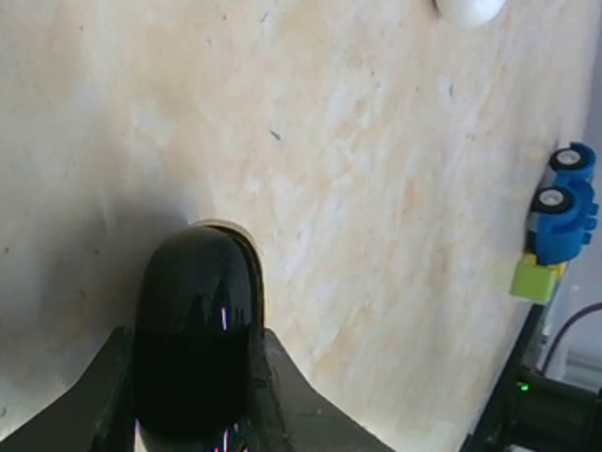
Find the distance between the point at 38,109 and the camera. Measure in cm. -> 12.6 cm
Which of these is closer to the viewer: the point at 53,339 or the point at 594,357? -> The point at 53,339
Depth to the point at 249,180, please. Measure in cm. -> 19.8 cm
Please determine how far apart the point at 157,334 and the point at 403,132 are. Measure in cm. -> 18.5 cm
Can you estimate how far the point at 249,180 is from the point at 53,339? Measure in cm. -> 7.7 cm
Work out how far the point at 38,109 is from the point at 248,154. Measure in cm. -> 7.5 cm
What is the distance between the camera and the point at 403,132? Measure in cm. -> 29.6 cm
